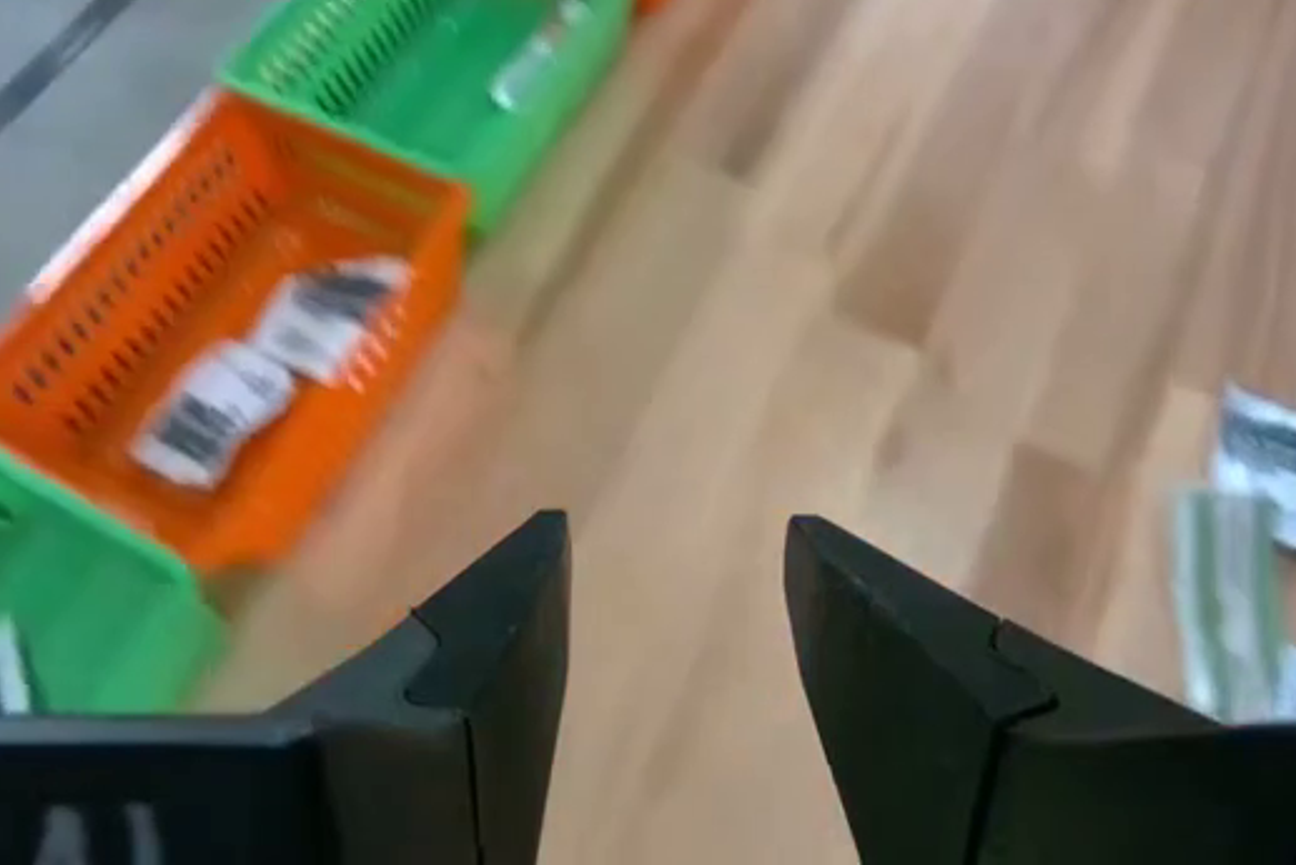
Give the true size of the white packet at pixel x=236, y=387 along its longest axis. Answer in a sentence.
Judging from the image, the white packet at pixel x=236, y=387 is about 57 mm long.
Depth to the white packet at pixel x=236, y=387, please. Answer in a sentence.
From the viewpoint of this photo, the white packet at pixel x=236, y=387 is 304 mm away.
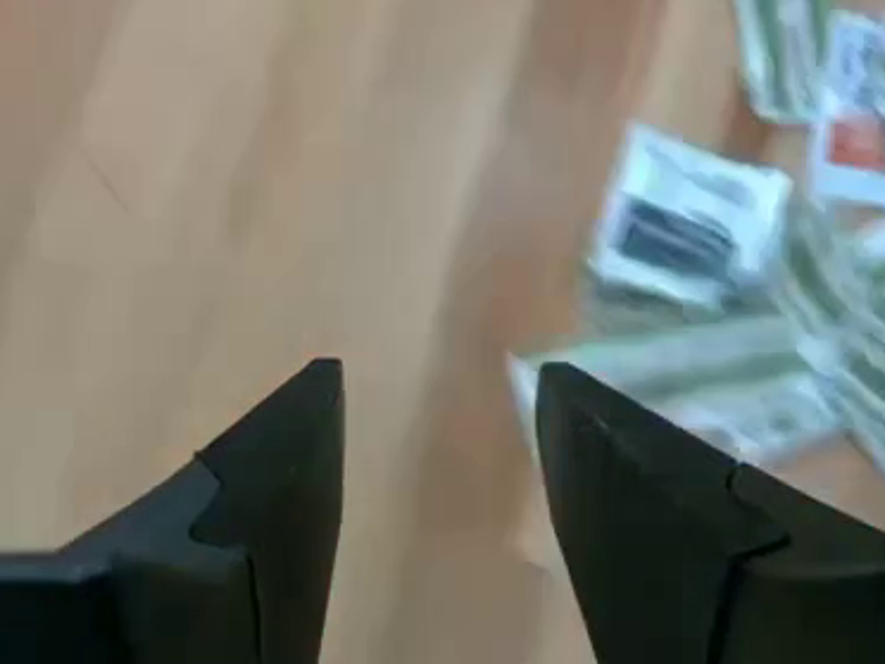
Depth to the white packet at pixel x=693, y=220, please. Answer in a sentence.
From the viewpoint of this photo, the white packet at pixel x=693, y=220 is 239 mm away.
